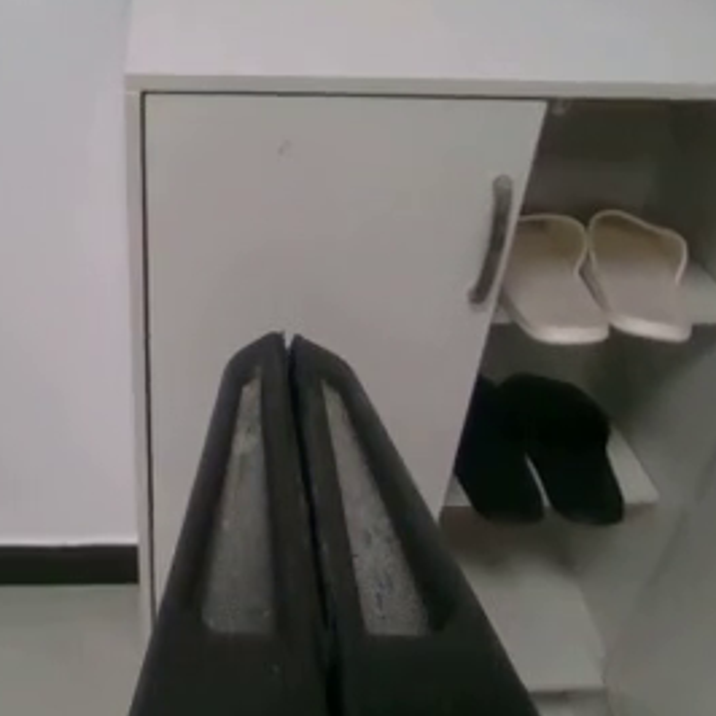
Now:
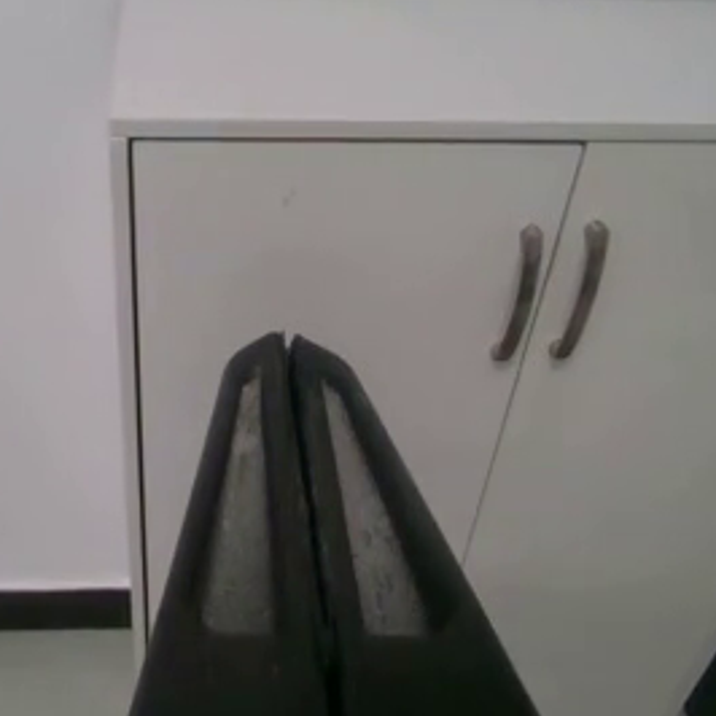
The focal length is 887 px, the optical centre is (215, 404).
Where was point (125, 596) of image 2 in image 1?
[133, 552]
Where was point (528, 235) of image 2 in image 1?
[500, 185]
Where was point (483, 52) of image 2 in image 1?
[462, 23]
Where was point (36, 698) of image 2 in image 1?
[46, 647]
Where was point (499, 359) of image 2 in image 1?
[474, 301]
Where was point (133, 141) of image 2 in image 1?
[145, 94]
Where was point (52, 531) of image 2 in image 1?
[62, 488]
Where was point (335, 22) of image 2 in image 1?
out of view
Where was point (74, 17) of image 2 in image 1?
out of view
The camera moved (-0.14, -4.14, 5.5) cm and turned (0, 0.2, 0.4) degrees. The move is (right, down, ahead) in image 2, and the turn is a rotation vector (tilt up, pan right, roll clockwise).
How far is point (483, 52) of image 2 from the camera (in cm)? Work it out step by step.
In image 1: (462, 23)
Lens distortion: small
Without the rotation = (462, 23) rotated by (0, -0.2, -0.4) degrees = (456, 22)
Disparity in y = 22 - 52 = -30 px
Pixels from centre = 22 - 404 = -382 px
Depth = (focal length × move down - pixels from centre × move ahead) / disparity = (887 × (-4.14) - (-382) × 5.5) / (-30) = (-3672.18 - (-2101)) / (-30) = -1571.18 / (-30) = 52.4 cm
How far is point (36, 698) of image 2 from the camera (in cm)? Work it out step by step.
In image 1: (46, 647)
Lens distortion: small
Without the rotation = (46, 647) rotated by (0, -0.2, -0.4) degrees = (44, 648)
Disparity in y = 648 - 698 = -50 px
Pixels from centre = 648 - 404 = 244 px
Depth = (focal length × move down - pixels from centre × move ahead) / disparity = (887 × (-4.14) - 244 × 5.5) / (-50) = (-3672.18 - 1342) / (-50) = -5014.18 / (-50) = 100.3 cm
